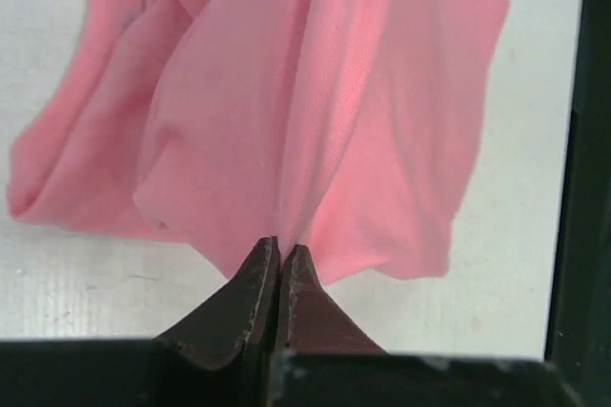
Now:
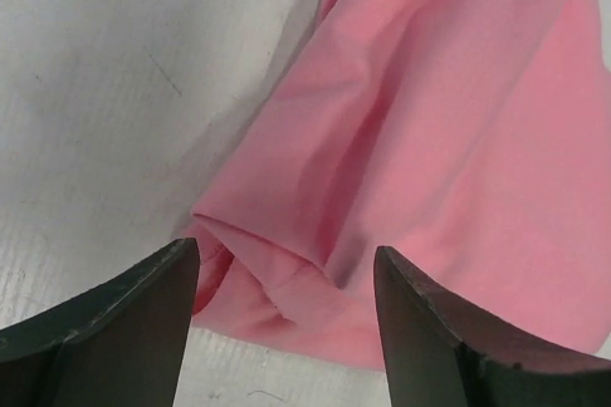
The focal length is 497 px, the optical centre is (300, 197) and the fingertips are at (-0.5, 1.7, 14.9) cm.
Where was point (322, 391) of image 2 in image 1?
[195, 268]
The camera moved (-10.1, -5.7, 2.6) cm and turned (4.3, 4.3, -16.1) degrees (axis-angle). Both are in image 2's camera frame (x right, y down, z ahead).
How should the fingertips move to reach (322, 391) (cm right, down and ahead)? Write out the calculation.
Match in image 1: (195, 268)
Lens distortion: small
Corrected for the turn = (195, 268) rotated by (-4.3, -4.3, 16.1) degrees = (133, 269)
Parallax in x = 133 - 322 = -189 px
Pixels from centre = 133 - 300 = -167 px
Depth = (focal length × move right - pixels from centre × move ahead) / parallax = (497 × (-10.1) - (-167) × 2.6) / (-189) = (-5019.7 - (-434.2)) / (-189) = -4585.5 / (-189) = 24.3 cm
Right of the camera = (x - centre x) × depth / focal length = (322 - 300) × 24.3 / 497 = 1.1 cm
Down from the camera = (y - centre y) × depth / focal length = (391 - 197) × 24.3 / 497 = 9.5 cm
Offset = (right, down, depth) - fingertips = (1.1, 9.5, 24.3) - (-0.5, 1.7, 14.9) = (1.6, 7.8, 9.4) cm
Between the fingers? no
